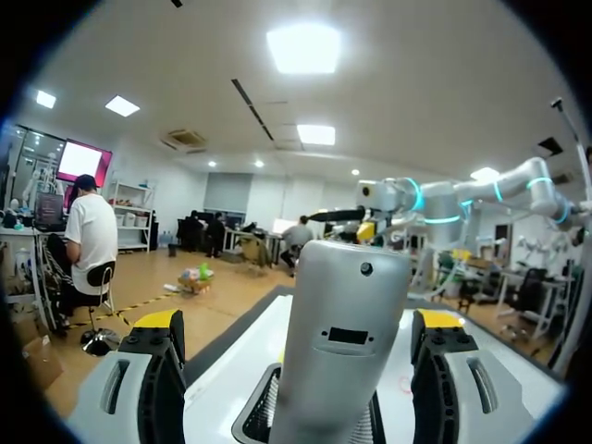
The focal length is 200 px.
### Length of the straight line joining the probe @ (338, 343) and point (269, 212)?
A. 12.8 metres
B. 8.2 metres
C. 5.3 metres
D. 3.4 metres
C

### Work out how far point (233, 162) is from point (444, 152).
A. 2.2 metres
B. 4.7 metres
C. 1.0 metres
B

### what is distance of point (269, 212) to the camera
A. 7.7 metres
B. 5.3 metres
B

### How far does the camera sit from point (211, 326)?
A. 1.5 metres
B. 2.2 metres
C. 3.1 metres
A

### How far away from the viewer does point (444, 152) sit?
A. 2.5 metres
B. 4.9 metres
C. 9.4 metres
A

